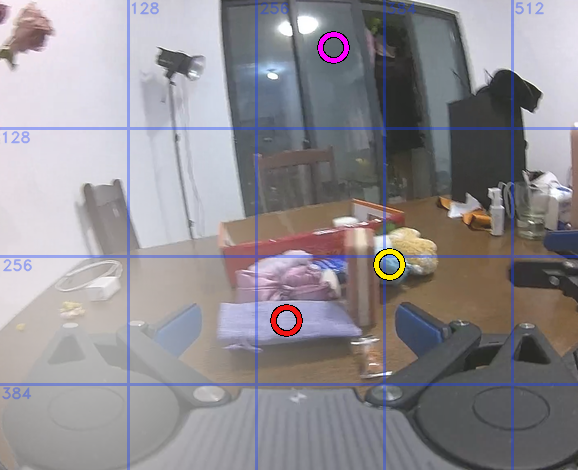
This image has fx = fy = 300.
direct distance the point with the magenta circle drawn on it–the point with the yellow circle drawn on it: 2383 millimeters
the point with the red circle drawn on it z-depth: 296 millimeters
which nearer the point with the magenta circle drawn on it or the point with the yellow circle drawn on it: the point with the yellow circle drawn on it
